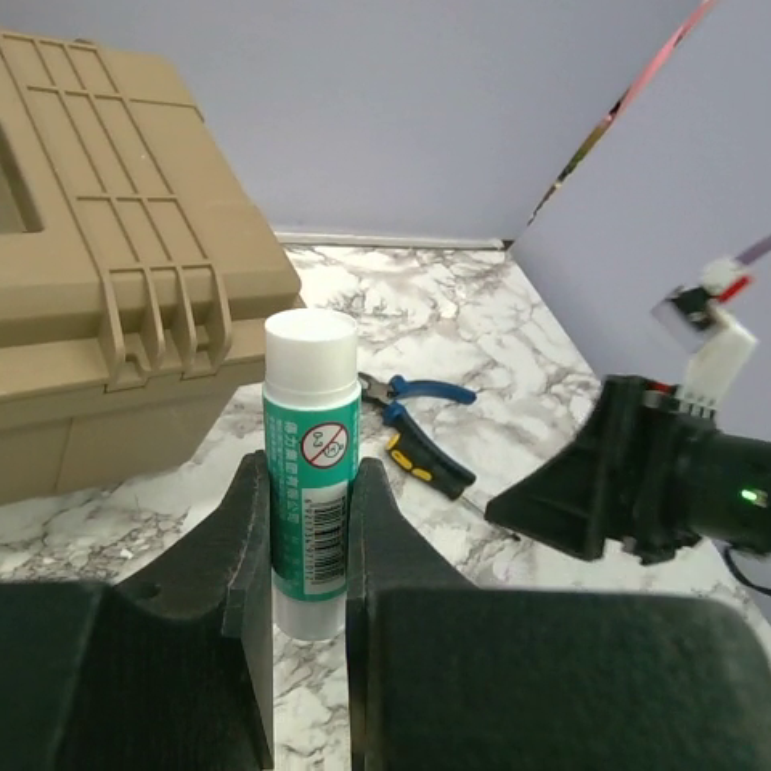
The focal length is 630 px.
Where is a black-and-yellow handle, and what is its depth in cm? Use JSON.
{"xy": [413, 450], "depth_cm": 58.2}
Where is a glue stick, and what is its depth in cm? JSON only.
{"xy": [314, 392], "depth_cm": 11.5}
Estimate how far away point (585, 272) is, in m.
0.88
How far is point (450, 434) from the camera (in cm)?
65.0
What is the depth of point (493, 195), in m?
0.87
